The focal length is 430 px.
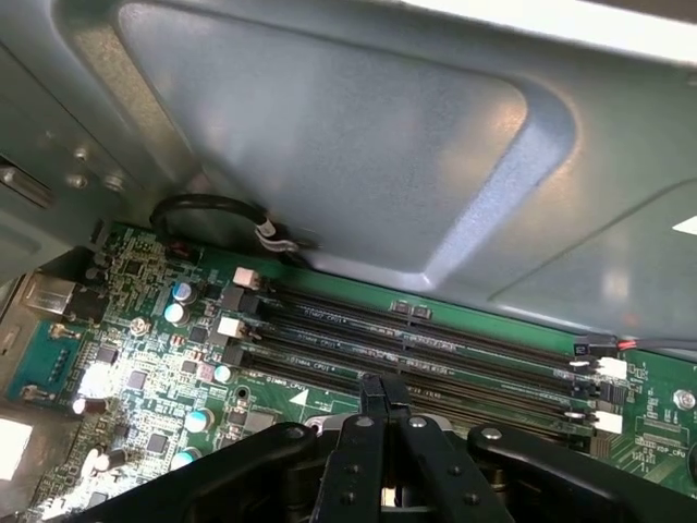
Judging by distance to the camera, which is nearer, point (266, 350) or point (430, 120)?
point (430, 120)

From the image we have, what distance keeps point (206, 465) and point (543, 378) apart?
0.478ft

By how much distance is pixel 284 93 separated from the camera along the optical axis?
86mm

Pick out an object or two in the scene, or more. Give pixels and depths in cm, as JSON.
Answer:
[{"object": "motherboard", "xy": [143, 361], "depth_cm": 17.9}]

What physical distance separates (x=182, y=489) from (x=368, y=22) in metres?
0.081

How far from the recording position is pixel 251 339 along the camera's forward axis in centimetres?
17.0

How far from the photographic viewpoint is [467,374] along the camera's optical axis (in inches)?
7.03

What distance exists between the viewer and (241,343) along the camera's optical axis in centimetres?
17.7

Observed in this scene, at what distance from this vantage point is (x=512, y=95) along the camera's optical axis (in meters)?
0.071

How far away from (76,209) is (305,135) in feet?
0.285

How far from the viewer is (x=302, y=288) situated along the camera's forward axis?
0.619 feet

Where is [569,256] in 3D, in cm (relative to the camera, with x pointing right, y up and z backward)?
(6.1, 0.3, -11.8)

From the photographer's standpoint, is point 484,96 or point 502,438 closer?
point 484,96

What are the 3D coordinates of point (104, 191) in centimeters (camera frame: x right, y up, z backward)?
(-8.4, 2.6, -14.6)

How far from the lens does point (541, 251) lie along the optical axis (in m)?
0.120

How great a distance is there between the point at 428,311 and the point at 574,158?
4.55 inches

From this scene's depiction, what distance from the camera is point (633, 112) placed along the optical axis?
0.064 meters
